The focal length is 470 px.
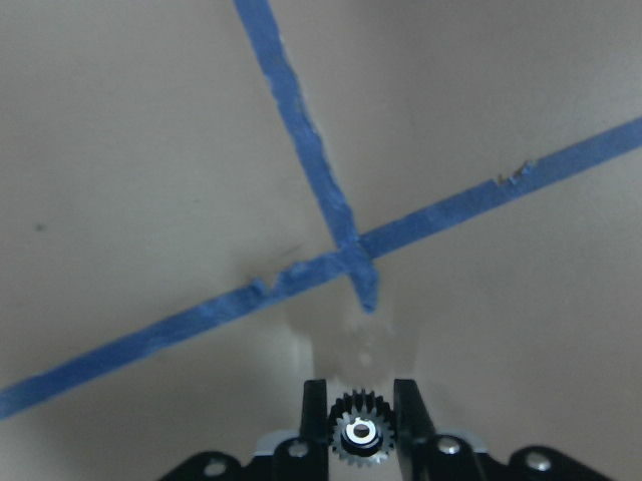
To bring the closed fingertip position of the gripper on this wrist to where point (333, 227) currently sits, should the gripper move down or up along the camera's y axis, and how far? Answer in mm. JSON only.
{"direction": "up", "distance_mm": 62}

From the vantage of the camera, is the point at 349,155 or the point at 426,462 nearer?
the point at 426,462

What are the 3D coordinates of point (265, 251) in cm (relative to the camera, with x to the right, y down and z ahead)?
(-2.0, 0.3, 16.2)

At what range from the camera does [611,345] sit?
0.587 ft

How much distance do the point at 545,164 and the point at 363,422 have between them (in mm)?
107

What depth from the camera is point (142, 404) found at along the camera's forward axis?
0.170 meters

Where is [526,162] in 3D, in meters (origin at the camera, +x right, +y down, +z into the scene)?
(0.070, -0.028, 0.162)

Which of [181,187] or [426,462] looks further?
[181,187]

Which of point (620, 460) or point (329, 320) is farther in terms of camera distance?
point (620, 460)

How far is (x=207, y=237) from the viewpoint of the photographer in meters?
0.159

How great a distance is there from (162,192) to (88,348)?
0.062 m

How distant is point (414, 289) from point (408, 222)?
2.5cm

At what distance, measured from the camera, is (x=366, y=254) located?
16.4 centimetres

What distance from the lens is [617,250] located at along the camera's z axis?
171mm

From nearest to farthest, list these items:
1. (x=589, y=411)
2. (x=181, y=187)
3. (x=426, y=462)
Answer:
(x=426, y=462) < (x=181, y=187) < (x=589, y=411)

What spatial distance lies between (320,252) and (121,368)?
0.083 m

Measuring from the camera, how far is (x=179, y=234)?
0.158 metres

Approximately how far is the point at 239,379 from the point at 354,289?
0.054 meters

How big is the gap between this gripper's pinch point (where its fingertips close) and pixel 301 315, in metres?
0.038

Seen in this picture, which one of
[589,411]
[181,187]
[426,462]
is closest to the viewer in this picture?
[426,462]

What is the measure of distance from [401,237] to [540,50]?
0.077 meters

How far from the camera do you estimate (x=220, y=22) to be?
0.477ft

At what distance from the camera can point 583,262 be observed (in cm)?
17.1

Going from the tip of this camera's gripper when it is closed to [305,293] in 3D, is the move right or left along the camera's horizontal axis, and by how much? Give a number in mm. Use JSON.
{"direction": "left", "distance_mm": 19}

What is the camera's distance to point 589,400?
18.3 cm

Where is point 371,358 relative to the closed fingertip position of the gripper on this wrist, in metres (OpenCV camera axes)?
(0.005, -0.014, 0.013)

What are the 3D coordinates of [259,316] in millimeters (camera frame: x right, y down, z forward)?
(-23, 26, 166)
